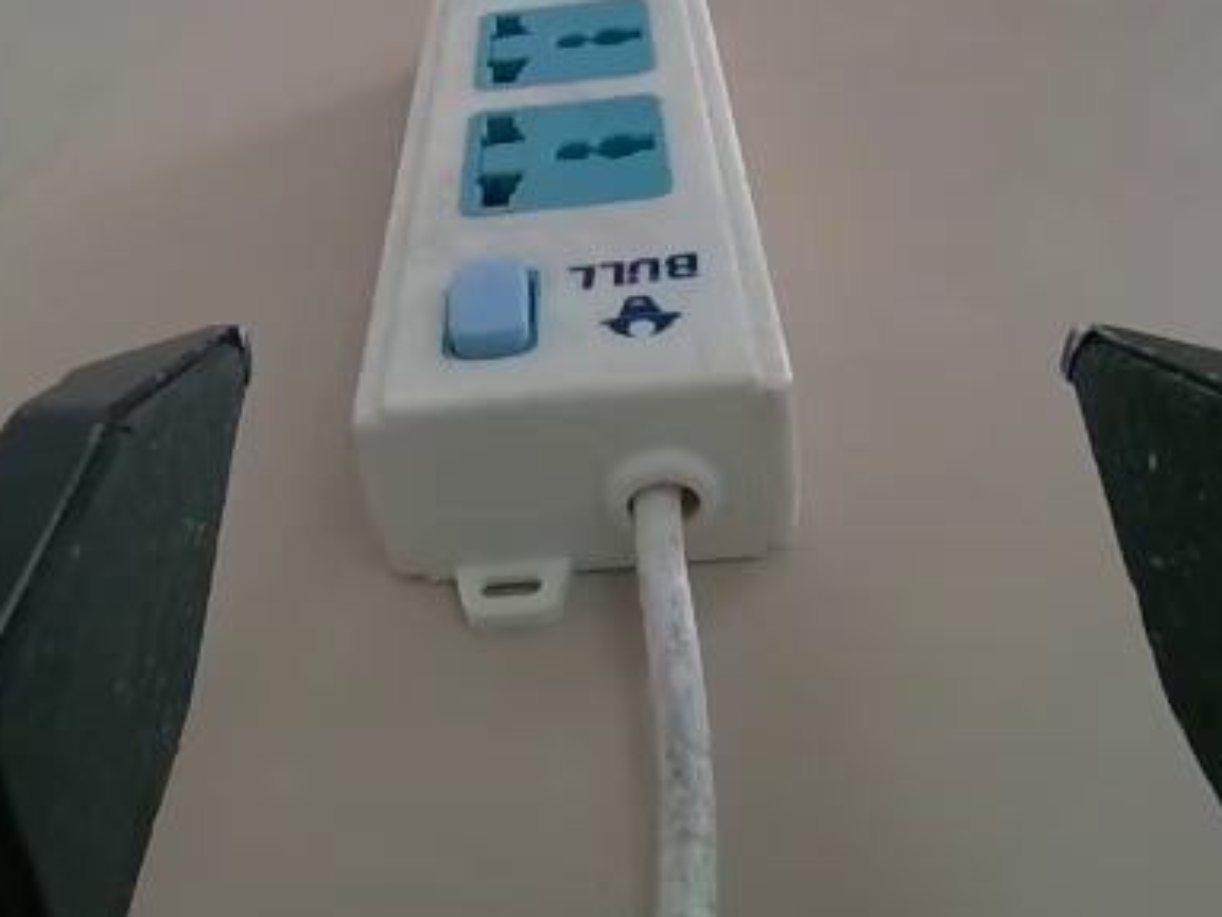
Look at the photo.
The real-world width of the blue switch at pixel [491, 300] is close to 0.5 inches.
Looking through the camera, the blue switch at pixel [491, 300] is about 6.5 inches away.
